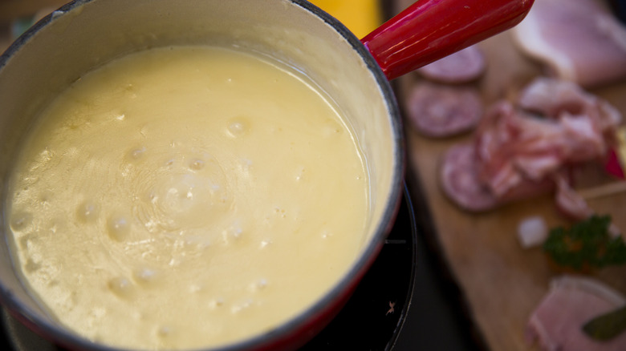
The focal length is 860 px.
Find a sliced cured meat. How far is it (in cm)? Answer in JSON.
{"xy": [443, 109], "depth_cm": 60.8}
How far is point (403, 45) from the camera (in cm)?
38.5
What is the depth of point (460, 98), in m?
0.620
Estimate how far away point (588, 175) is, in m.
0.606
